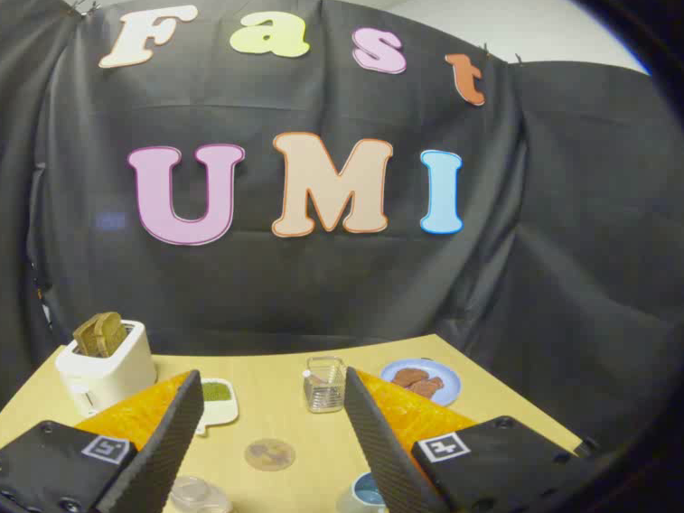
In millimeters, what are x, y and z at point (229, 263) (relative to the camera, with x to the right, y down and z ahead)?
(-288, 20, 726)

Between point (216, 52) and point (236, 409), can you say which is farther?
point (216, 52)

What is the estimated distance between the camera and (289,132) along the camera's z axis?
704 mm

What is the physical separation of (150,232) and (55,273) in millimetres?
339

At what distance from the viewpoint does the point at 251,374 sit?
0.585 m

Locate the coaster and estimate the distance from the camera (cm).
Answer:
(269, 454), 36.2 cm

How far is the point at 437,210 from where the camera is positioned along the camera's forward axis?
915 mm

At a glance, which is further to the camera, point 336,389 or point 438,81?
point 438,81

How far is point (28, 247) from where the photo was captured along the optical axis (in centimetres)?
44.9

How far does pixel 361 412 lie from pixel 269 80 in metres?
0.842

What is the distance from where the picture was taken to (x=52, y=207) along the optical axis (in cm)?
49.3

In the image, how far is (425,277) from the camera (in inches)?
36.67

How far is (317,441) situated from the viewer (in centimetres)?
41.4

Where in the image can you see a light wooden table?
[286,501]

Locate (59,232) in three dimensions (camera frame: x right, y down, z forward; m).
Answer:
(-0.739, -0.080, 0.517)

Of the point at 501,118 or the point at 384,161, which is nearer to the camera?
the point at 384,161

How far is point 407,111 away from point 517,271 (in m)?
0.767

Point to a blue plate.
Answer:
(421,381)

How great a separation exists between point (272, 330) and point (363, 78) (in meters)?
0.898

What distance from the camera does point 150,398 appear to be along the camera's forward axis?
0.292 ft

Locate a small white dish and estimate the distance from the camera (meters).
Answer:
[216,400], 0.460 meters

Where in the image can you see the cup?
[361,494]

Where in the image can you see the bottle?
(206, 503)
